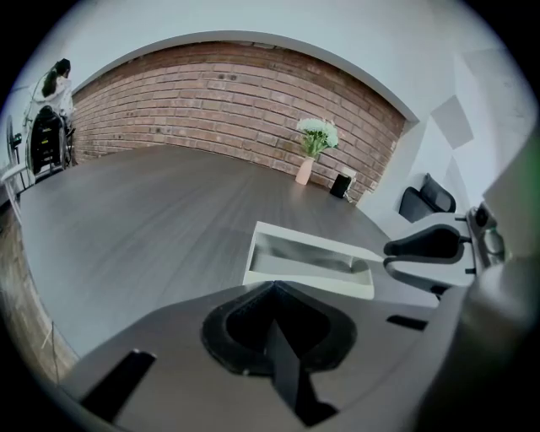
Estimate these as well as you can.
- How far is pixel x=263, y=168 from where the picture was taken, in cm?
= 62.7
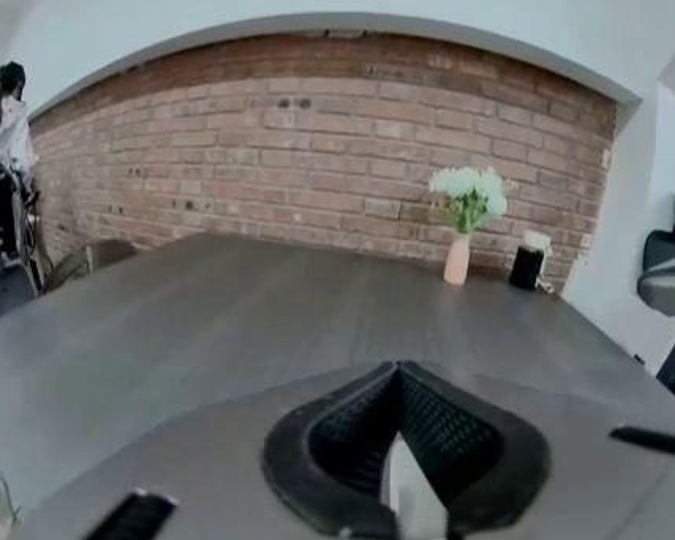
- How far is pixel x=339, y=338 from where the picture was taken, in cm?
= 37.6
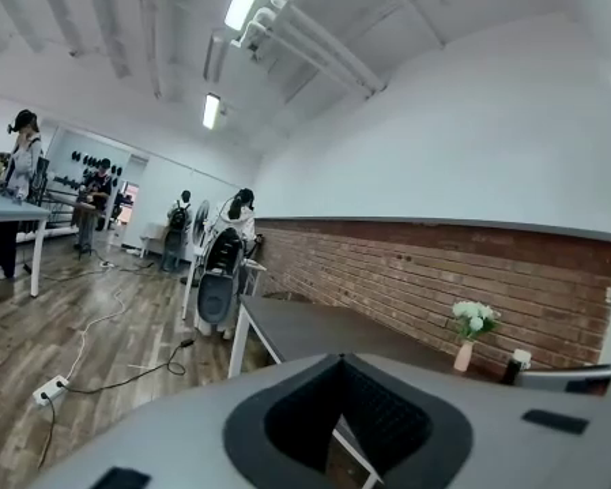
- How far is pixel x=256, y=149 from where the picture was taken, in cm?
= 462.4
